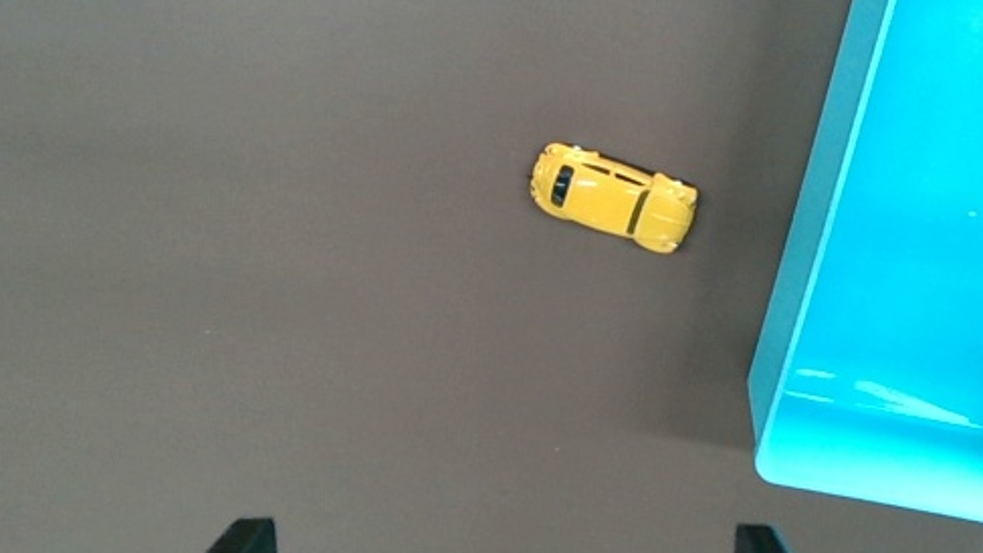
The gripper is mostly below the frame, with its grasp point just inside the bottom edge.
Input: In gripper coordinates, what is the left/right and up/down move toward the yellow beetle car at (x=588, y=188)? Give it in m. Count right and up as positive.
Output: (+0.029, +0.065)
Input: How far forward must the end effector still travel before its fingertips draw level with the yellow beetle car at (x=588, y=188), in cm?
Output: 33.1
